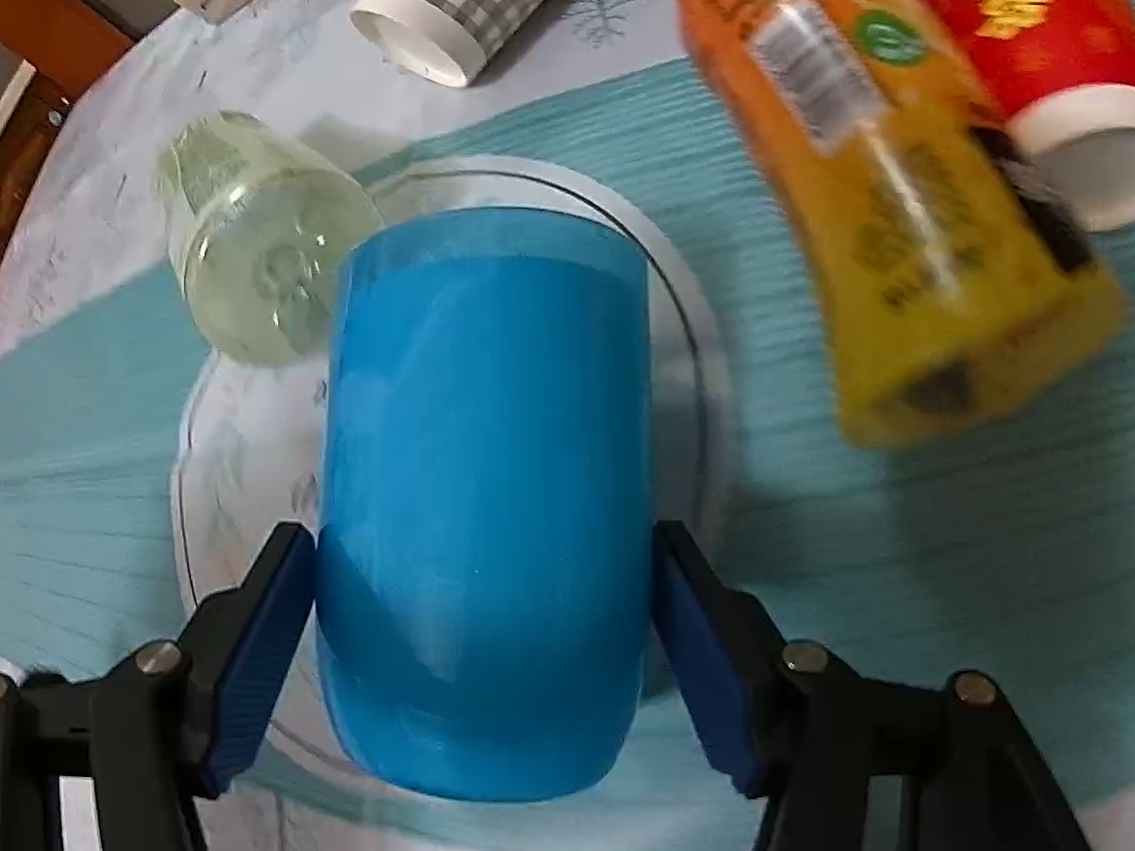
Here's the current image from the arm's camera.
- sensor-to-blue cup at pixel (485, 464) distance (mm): 95
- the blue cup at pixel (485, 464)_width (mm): 57
